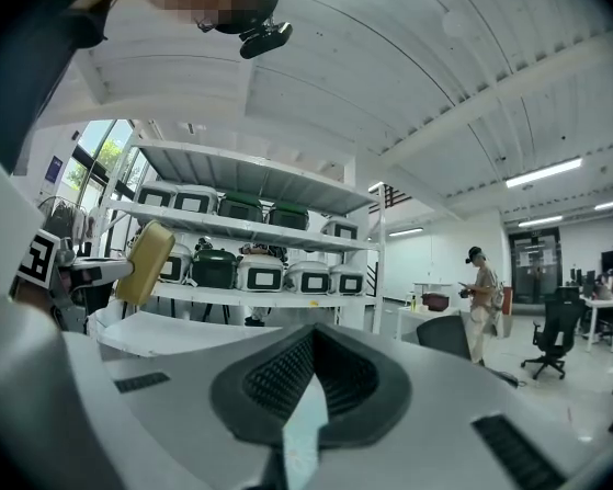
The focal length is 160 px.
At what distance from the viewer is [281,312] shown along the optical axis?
3.305 m

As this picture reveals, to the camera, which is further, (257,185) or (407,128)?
(407,128)

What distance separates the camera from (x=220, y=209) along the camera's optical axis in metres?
0.991

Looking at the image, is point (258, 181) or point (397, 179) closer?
point (258, 181)

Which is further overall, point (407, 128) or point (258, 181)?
point (407, 128)

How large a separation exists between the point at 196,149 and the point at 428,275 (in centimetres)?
519.7

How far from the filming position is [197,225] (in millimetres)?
1051

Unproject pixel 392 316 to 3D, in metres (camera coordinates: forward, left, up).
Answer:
(3.525, -2.057, -1.741)

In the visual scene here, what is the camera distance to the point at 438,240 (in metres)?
3.742

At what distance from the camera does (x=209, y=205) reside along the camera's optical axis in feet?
3.176

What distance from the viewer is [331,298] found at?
106.8 cm

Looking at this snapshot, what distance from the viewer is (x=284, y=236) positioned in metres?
0.982

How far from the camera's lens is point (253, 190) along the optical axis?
1.387 meters

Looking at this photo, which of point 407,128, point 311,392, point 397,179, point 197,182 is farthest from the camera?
point 397,179

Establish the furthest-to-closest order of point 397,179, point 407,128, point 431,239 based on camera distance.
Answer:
1. point 431,239
2. point 397,179
3. point 407,128

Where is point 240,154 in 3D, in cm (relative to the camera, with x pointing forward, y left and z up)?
(91.0, 41.2, 56.1)

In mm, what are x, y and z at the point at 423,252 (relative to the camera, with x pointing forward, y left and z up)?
(4068, -3340, -229)

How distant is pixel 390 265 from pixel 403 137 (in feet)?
13.878

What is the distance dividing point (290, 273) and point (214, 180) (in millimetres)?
994

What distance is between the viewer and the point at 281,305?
3.047 feet

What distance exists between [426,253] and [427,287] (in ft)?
3.200

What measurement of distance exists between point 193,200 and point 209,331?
3.206ft

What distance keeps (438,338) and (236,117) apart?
2475 mm
